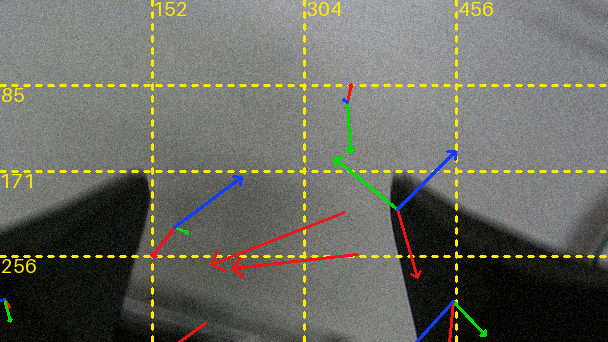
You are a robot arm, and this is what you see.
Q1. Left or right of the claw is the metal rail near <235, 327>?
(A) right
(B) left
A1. (B)

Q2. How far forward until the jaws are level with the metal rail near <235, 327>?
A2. 5 mm.

